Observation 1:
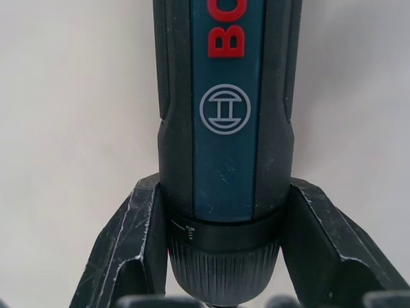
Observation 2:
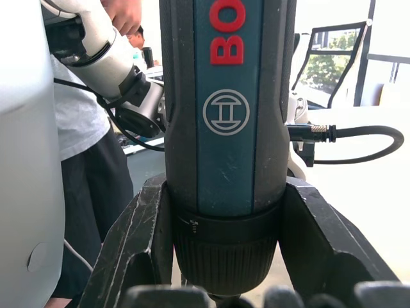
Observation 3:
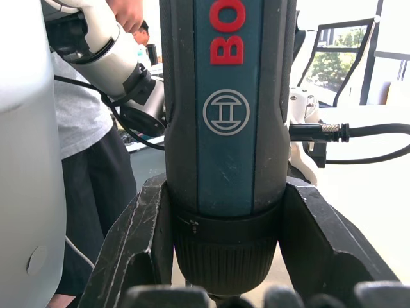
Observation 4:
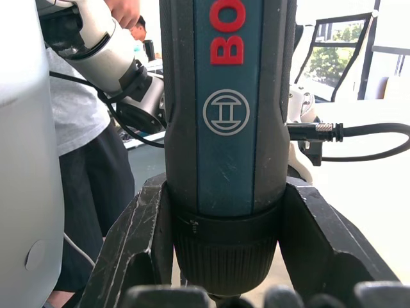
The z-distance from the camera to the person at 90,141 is fifty-eight centimetres.
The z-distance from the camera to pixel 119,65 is twenty-seven centimetres.
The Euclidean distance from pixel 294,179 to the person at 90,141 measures fifty-eight centimetres.
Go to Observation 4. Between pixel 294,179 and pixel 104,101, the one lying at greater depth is pixel 104,101.
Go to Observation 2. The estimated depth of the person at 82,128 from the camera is fifty-five centimetres.
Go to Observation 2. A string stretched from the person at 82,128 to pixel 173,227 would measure fifty-four centimetres.
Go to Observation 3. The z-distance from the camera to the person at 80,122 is fifty-five centimetres.
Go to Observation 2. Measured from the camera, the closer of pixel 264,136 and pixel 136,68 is pixel 264,136.
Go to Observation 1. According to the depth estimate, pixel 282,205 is eight centimetres from the camera.
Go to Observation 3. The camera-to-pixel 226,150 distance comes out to seven centimetres.
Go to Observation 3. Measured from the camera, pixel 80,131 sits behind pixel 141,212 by forty-nine centimetres.
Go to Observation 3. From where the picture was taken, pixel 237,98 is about six centimetres away.
